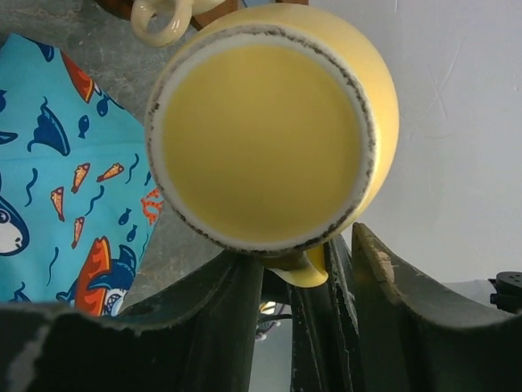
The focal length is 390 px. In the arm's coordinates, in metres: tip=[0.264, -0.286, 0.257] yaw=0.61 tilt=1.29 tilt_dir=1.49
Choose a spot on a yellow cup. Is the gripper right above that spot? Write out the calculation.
Yellow cup: pixel (271, 124)
Spot straight below the gripper: (5, 205)
Offset right in the picture ≈ -0.062 m (measured parallel to the ground, though from here the point appears right of the landing spot)
Offset up in the picture ≈ 0.034 m
Picture right, in the arm's axes = (cos(yaw), sin(yaw)) = (cos(0.61), sin(0.61)) = (0.820, 0.573)
Picture up, in the arm's axes = (-sin(yaw), cos(yaw)) = (-0.573, 0.820)
Move = offset right * picture right + offset up * picture up = -0.062 * (0.820, 0.573) + 0.034 * (-0.573, 0.820) = (-0.070, -0.008) m
Goal = tip + move = (0.264, -0.286) + (-0.070, -0.008) = (0.194, -0.294) m
Length of the move = sqrt((-0.070)^2 + (-0.008)^2) = 0.070 m
Lined up (within 0.02 m)? 0.070 >= 0.02, so no
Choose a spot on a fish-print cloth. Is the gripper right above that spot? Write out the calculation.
Fish-print cloth: pixel (45, 200)
Spot straight below the gripper: (5, 205)
Offset right in the picture ≈ 0.027 m
Offset up in the picture ≈ -0.001 m
Picture right, in the arm's axes = (cos(yaw), sin(yaw)) = (cos(0.61), sin(0.61)) = (0.820, 0.573)
Picture up, in the arm's axes = (-sin(yaw), cos(yaw)) = (-0.573, 0.820)
Move = offset right * picture right + offset up * picture up = 0.027 * (0.820, 0.573) + (-0.001) * (-0.573, 0.820) = (0.023, 0.015) m
Goal = tip + move = (0.264, -0.286) + (0.023, 0.015) = (0.287, -0.271) m
Length of the move = sqrt(0.023^2 + 0.015^2) = 0.027 m
Lined up (within 0.02 m)? 0.027 >= 0.02, so no
